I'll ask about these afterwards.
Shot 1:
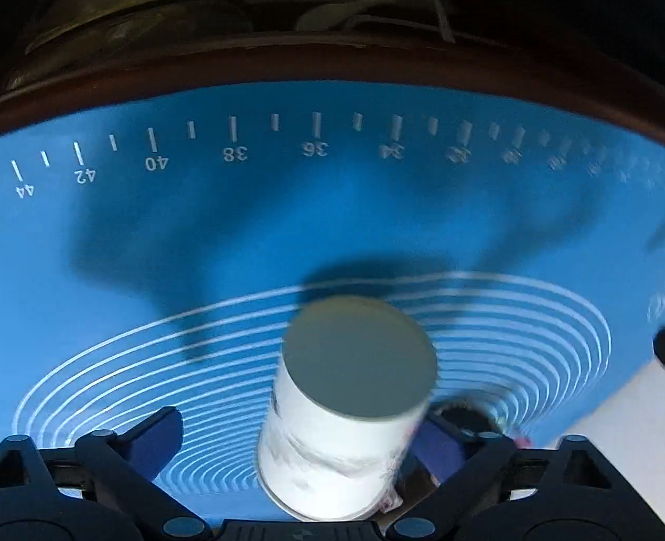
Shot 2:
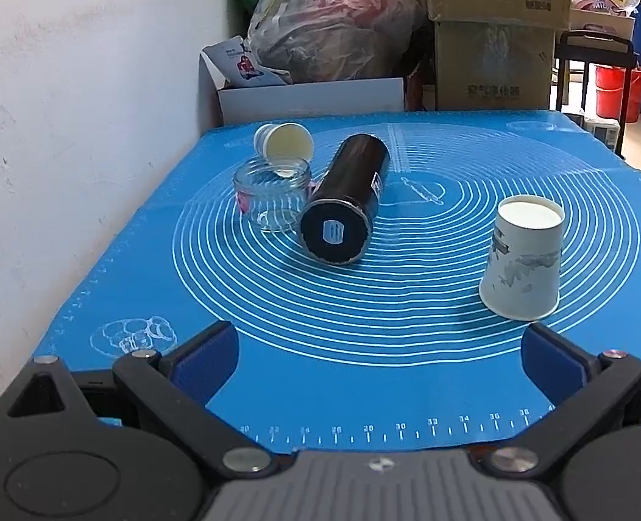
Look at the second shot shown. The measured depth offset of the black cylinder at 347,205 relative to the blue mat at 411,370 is eight centimetres.
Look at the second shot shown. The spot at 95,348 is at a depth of thirty-five centimetres.
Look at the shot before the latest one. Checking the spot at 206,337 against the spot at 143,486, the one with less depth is the spot at 143,486.
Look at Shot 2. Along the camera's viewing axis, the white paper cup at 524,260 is thirty centimetres out.
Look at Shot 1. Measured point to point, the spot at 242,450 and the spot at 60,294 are seventeen centimetres apart.
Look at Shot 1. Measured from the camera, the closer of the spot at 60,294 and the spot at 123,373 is the spot at 60,294.
